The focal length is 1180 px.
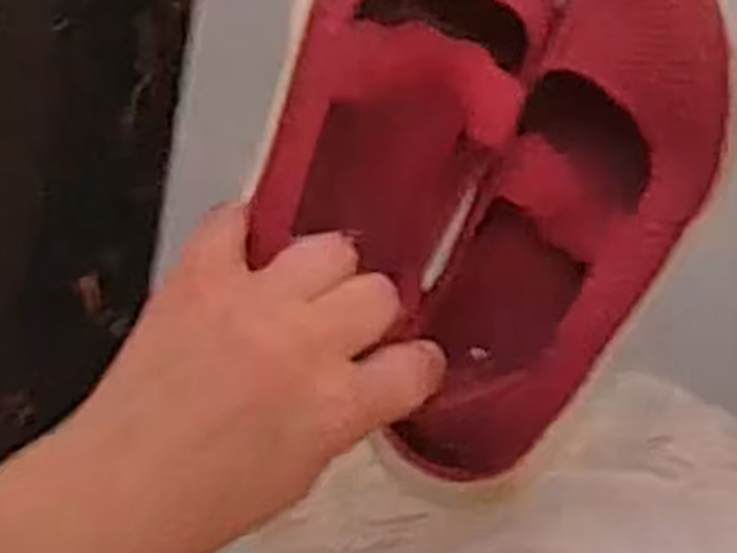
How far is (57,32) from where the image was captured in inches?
52.92

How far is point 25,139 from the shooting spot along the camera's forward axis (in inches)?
54.03

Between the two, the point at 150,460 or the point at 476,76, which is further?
the point at 476,76

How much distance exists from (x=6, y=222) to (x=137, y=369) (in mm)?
1067

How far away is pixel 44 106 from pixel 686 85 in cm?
103.1

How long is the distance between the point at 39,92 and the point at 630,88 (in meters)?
1.022

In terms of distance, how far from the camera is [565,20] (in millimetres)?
457

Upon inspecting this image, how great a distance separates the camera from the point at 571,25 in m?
0.458

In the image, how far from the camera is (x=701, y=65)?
46.0 cm

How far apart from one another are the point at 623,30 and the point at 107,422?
242 mm

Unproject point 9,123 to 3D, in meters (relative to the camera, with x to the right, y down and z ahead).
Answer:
(-0.386, -0.169, 1.368)

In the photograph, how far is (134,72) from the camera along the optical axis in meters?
1.340

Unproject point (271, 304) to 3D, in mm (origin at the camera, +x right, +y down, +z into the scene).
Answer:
(-30, 9, 384)

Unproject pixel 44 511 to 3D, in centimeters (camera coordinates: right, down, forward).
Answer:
(-9.2, 6.8, 36.5)

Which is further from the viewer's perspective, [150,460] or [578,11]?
[578,11]

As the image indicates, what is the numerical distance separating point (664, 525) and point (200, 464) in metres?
0.234

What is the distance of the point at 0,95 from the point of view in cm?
136.3

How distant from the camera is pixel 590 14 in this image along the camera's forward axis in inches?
17.99

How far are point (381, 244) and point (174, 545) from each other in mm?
149

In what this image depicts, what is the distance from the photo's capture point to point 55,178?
54.36 inches
